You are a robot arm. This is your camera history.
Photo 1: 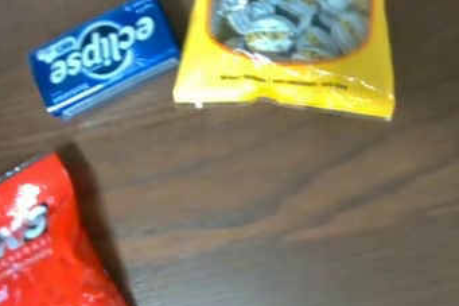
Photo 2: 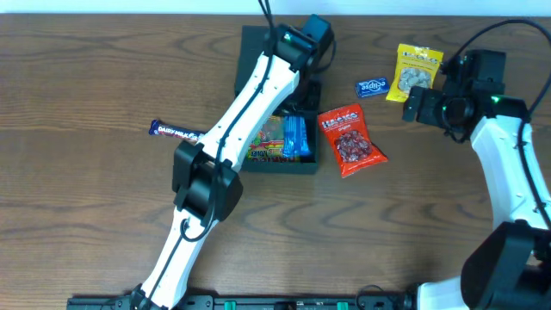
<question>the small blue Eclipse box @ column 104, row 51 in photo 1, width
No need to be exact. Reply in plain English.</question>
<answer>It's about 4 cm across.</answer>
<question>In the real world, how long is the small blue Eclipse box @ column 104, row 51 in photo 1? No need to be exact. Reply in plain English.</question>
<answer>Probably 8 cm.</answer>
